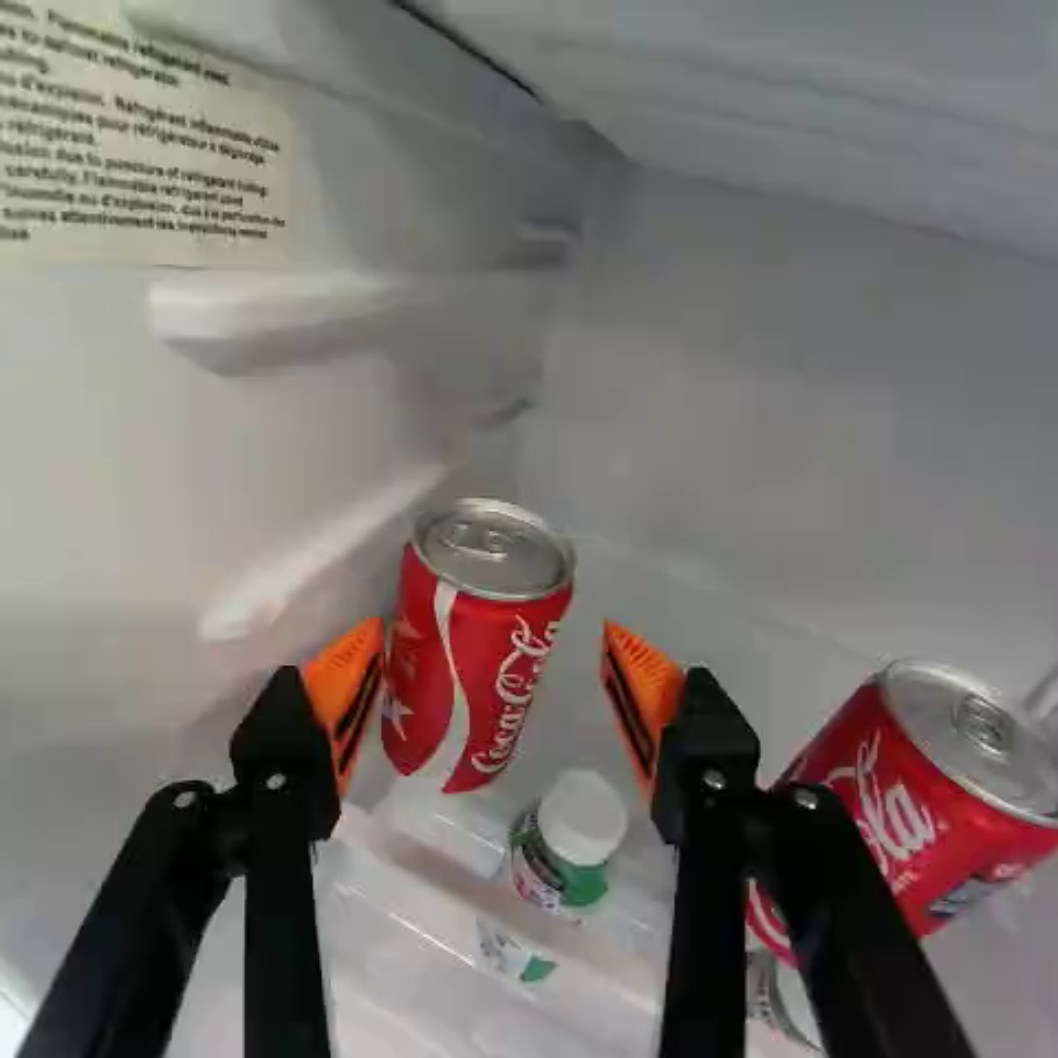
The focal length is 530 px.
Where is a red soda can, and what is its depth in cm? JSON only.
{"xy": [479, 638], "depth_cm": 15.5}
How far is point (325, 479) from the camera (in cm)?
17.4
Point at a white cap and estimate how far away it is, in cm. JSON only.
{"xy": [580, 818], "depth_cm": 24.1}
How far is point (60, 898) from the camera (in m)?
0.137
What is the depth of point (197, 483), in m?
0.127
